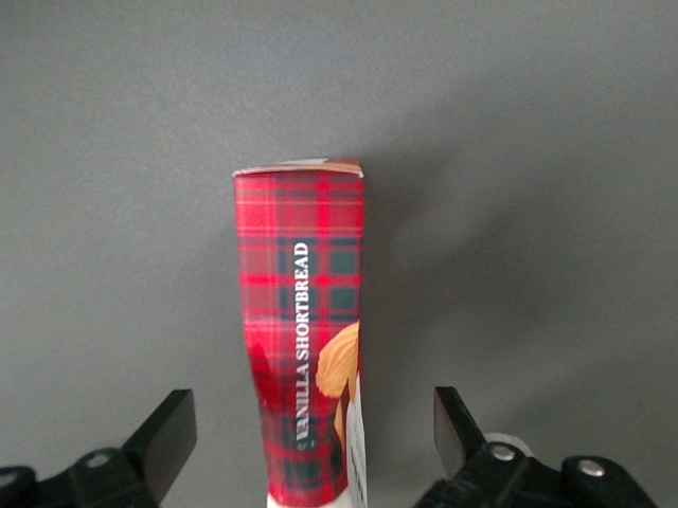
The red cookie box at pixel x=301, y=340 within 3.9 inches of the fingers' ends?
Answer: Yes.
